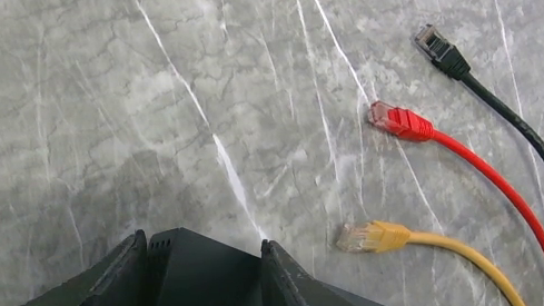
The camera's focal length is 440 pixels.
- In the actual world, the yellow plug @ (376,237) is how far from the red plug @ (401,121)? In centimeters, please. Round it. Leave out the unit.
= 7
